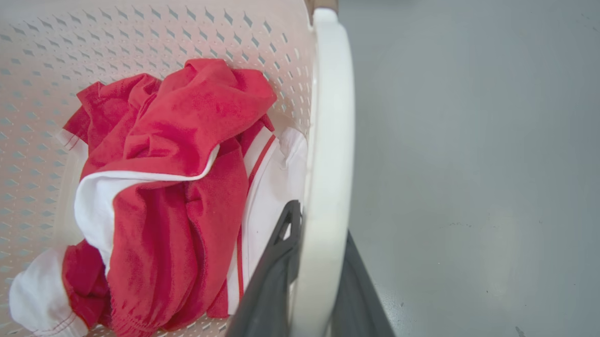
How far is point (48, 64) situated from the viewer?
0.195 meters

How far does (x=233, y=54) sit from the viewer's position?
0.187 metres

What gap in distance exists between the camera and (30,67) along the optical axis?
191mm

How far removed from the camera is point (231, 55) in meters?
0.188

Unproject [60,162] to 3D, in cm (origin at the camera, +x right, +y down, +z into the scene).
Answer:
(-21.4, -0.6, 22.3)

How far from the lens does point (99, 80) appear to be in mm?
213

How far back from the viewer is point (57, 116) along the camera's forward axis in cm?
21.6

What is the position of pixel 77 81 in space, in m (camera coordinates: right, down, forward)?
(-0.184, -0.072, 0.211)

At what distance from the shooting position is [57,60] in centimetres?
19.6

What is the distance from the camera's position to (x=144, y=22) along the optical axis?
17.9cm

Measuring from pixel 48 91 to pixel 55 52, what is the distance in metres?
0.034

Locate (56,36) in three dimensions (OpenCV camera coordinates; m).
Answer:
(-0.177, -0.096, 0.184)

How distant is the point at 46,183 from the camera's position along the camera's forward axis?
0.215m
